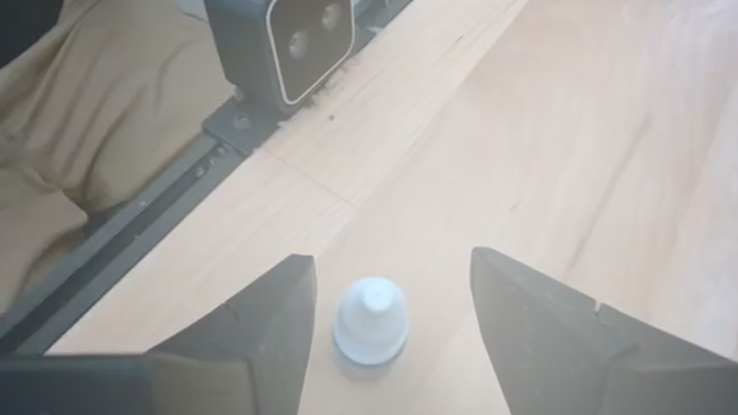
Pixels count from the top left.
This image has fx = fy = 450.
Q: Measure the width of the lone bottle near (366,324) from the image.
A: 22 mm
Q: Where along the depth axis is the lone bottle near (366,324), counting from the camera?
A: 116 mm
